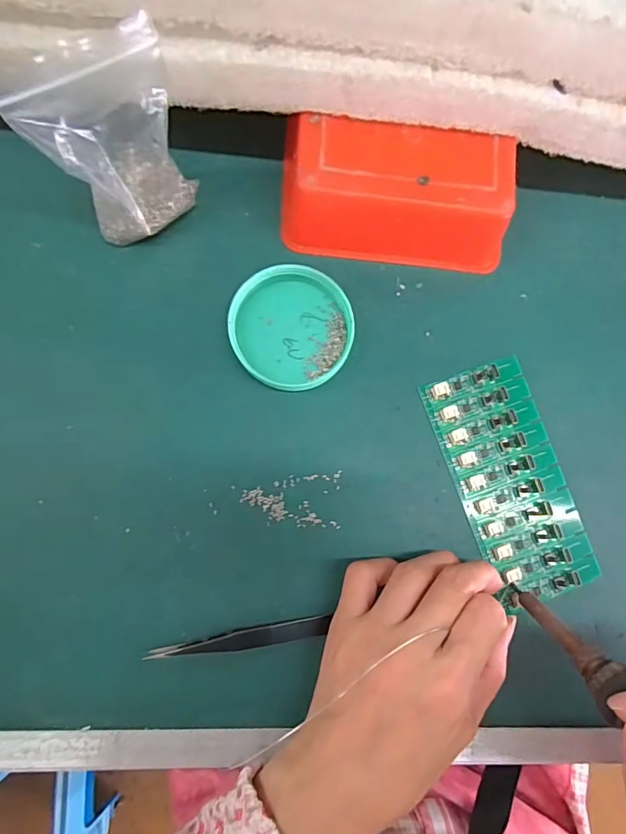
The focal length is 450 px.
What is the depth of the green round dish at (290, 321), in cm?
25.1
